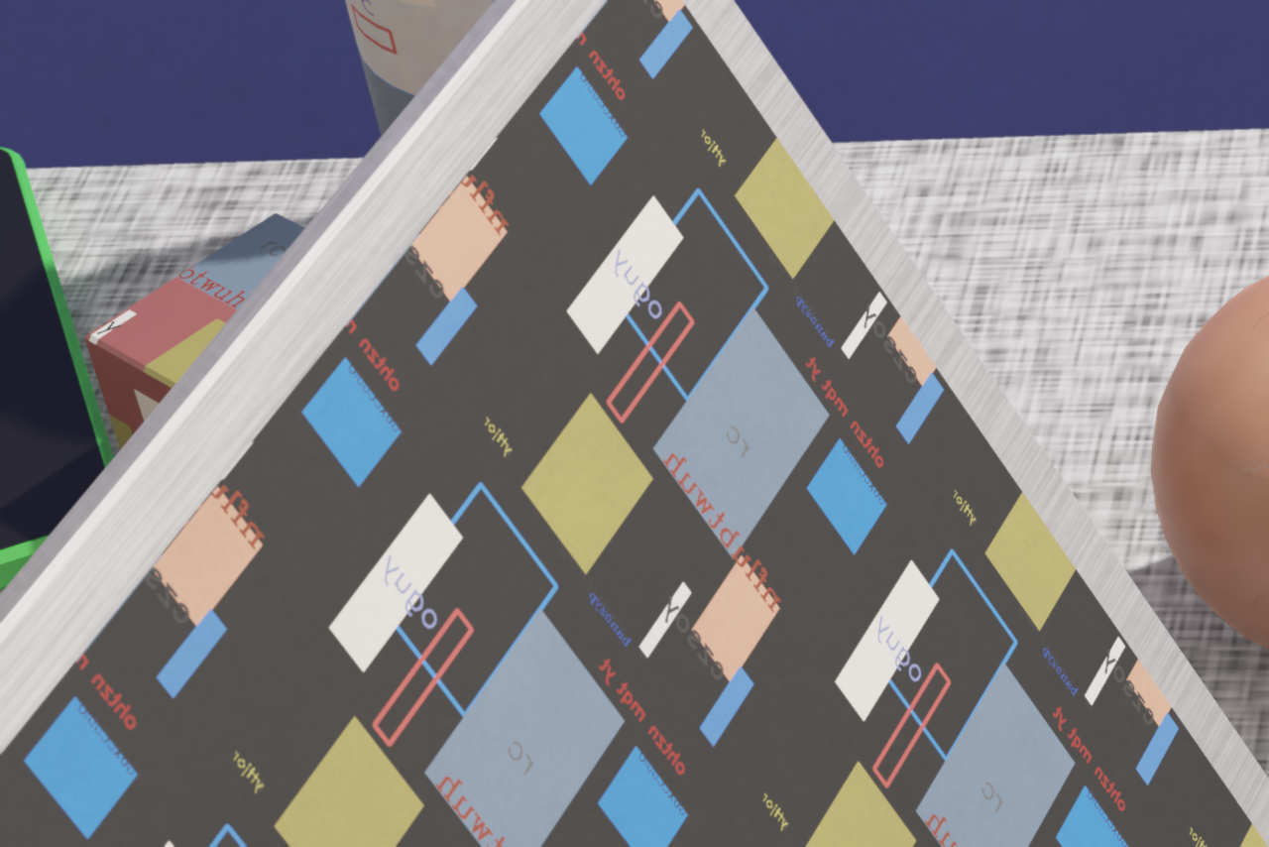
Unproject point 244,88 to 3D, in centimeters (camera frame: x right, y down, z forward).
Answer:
(-8.9, -7.6, 103.9)

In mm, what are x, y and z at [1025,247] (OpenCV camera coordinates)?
(73, -33, 852)

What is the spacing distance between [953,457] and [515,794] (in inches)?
3.99

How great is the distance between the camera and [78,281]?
0.904 metres

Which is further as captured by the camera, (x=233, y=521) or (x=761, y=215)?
(x=761, y=215)

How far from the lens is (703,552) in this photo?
0.574 meters

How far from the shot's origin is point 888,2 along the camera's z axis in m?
0.986

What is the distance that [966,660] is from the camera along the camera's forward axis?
60.7 centimetres

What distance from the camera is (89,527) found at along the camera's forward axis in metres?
0.504

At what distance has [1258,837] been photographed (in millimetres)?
644

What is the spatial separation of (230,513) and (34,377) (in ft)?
1.163

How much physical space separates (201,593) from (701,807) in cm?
8.1

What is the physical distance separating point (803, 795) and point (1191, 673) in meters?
0.088

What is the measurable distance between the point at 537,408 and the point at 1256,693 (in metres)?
0.220

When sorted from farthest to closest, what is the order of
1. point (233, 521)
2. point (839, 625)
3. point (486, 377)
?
point (839, 625)
point (486, 377)
point (233, 521)

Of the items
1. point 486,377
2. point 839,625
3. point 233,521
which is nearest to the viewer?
point 233,521

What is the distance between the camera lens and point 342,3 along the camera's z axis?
1.018 metres

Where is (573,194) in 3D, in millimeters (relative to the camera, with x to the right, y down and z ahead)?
(-8, -29, 572)

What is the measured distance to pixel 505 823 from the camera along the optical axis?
0.538 metres

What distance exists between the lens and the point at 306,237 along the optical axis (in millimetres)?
544

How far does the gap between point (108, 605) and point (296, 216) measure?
410mm

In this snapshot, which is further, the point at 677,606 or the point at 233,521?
the point at 677,606
